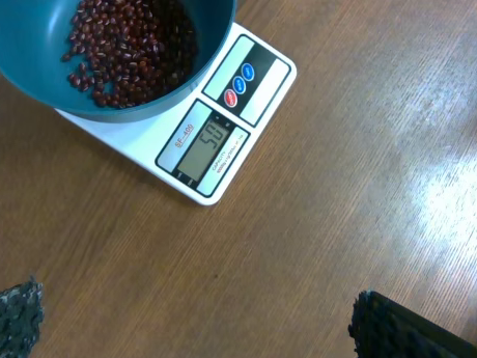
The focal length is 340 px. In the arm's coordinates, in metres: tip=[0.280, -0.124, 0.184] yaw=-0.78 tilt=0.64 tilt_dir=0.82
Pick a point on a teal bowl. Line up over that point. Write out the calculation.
Teal bowl: pixel (23, 26)
Spot straight below the gripper: (206, 267)
Error right in the image ≈ -0.137 m
Error up in the image ≈ 0.180 m
Image right, in the arm's axes = (cos(yaw), sin(yaw)) = (cos(-0.78), sin(-0.78)) = (0.711, -0.703)
Image up, in the arm's axes = (-sin(yaw), cos(yaw)) = (0.703, 0.711)
Move = error right × image right + error up × image up = -0.137 × (0.711, -0.703) + 0.180 × (0.703, 0.711) = (0.029, 0.224) m
Target = tip + move = (0.280, -0.124) + (0.029, 0.224) = (0.309, 0.100) m
Length of the move = √(0.029² + 0.224²) = 0.226 m
Lined up before the move (within 0.02 m)? 0.226 ≥ 0.02, so no
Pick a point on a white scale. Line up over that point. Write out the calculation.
White scale: pixel (189, 144)
Spot straight below the gripper: (206, 267)
Error right in the image ≈ -0.014 m
Error up in the image ≈ 0.103 m
Image right, in the arm's axes = (cos(yaw), sin(yaw)) = (cos(-0.78), sin(-0.78)) = (0.711, -0.703)
Image up, in the arm's axes = (-sin(yaw), cos(yaw)) = (0.703, 0.711)
Move = error right × image right + error up × image up = -0.014 × (0.711, -0.703) + 0.103 × (0.703, 0.711) = (0.062, 0.083) m
Target = tip + move = (0.280, -0.124) + (0.062, 0.083) = (0.342, -0.041) m
Length of the move = √(0.062² + 0.083²) = 0.104 m
Lined up before the move (within 0.02 m)? 0.104 ≥ 0.02, so no
